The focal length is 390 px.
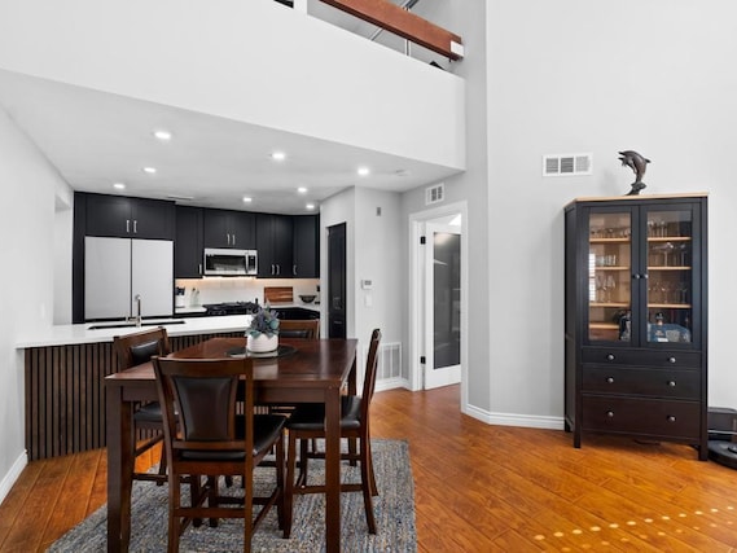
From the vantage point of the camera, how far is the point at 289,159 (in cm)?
354

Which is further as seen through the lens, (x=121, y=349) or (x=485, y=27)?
(x=485, y=27)

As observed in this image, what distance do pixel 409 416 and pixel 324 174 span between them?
2.60 meters

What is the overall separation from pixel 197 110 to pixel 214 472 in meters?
2.13

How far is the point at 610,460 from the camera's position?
2.85m

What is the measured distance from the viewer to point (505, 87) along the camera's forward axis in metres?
3.58

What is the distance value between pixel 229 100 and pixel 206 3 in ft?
1.89

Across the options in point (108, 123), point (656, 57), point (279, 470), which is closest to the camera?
point (279, 470)

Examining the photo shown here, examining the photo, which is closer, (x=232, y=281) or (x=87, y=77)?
(x=87, y=77)

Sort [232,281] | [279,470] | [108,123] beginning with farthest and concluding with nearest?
[232,281]
[108,123]
[279,470]

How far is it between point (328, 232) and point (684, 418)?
13.5ft

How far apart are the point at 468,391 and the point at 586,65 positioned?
3.19m

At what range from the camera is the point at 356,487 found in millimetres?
2074

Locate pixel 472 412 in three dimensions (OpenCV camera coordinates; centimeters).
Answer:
(102, 134, 380)

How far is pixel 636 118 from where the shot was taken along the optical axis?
327cm

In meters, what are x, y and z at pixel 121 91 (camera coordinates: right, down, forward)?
(-1.44, -1.08, 2.28)

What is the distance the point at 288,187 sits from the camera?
4.62 m

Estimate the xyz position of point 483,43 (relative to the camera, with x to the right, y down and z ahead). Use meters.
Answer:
(1.09, -2.20, 3.64)

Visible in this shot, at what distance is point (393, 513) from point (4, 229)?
9.69 feet

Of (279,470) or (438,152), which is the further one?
(438,152)

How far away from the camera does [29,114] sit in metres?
2.55

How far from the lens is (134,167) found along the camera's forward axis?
3.76m

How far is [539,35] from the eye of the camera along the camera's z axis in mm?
3483
